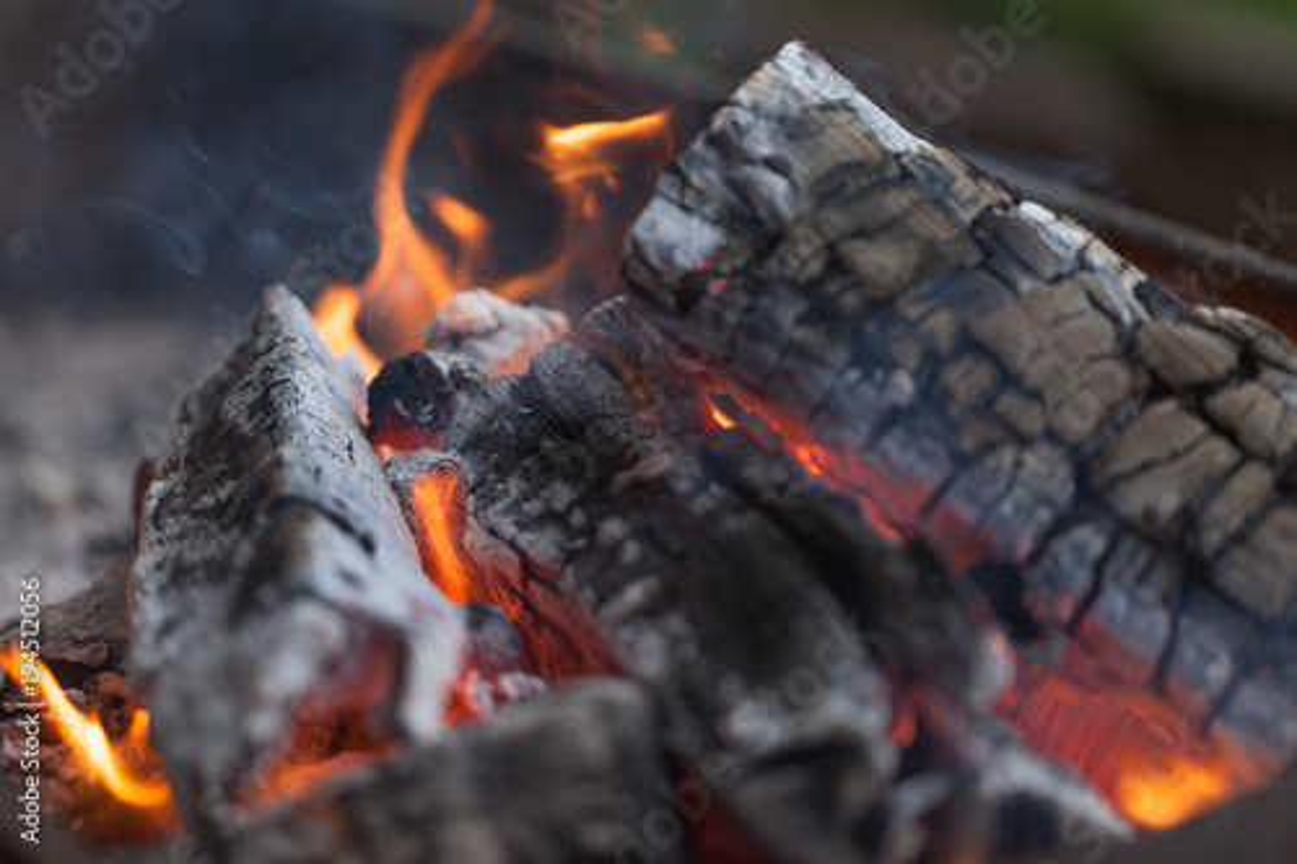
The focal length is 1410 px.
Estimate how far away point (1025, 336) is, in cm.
36.1
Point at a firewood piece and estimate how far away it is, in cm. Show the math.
Location: (278, 569)
Opposite edges: (221, 818), (284, 289)
Span in the image = √((284 − 221)² + (818 − 289)²) = 533 px
Physical span ≈ 13.0 cm
Distance = focal length × physical span ÷ span in the image = 1410 × 13.0 ÷ 533 = 34.4 cm
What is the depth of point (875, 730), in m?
0.315
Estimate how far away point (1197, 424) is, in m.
0.359
